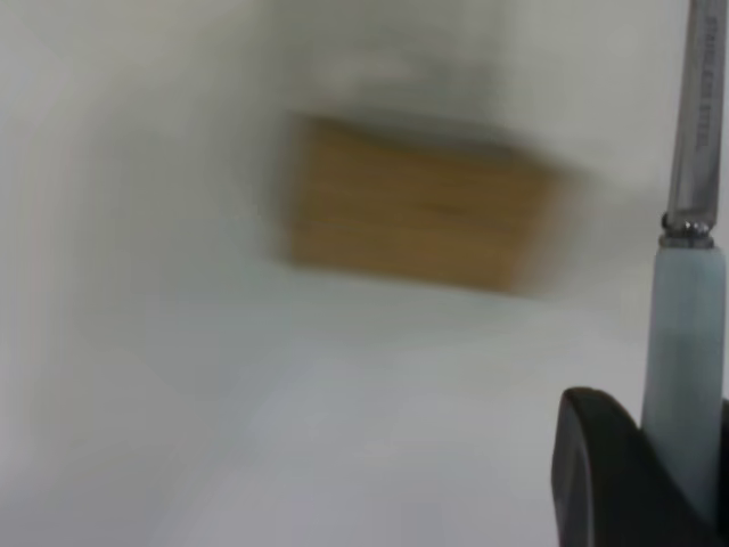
Operator: What depth does the camera see point [481, 41] at? Tell me briefly.
Robot: It's 16.8 cm away.
Operator: Range to point [302, 101]? Tell me briefly.
Robot: It's 16.9 cm away.
Operator: What's the depth to point [96, 184]? Tell me briefly.
Robot: 17.1 cm or so.
Operator: Distance of point [328, 94] from the lens? Tell me briefly.
Robot: Maybe 16.9 cm.
Operator: How far off is point [464, 393] from whoever took this picture? Tell me briefly.
Robot: It's 20.9 cm away.
Operator: Which is the far one, point [237, 280] or point [633, 389]? Tell me briefly.
Robot: Point [633, 389] is the more distant one.
